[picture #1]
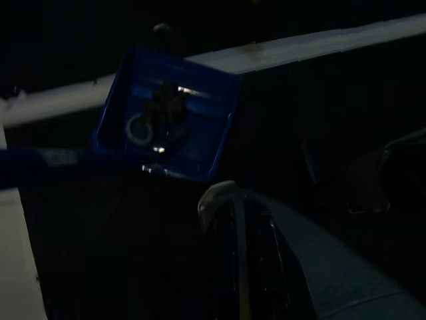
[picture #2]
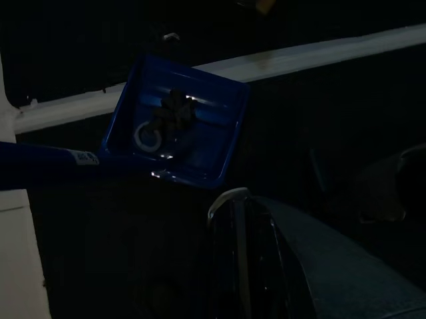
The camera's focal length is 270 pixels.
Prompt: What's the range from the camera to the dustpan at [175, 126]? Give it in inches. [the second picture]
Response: ~16.5 in

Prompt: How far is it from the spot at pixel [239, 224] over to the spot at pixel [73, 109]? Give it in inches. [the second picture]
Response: ~17.7 in

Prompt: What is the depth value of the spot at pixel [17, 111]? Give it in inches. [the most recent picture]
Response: ~18.0 in

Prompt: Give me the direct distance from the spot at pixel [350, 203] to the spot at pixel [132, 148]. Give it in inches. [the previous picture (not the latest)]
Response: ~14.3 in

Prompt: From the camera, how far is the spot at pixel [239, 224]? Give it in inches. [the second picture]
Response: ~3.6 in

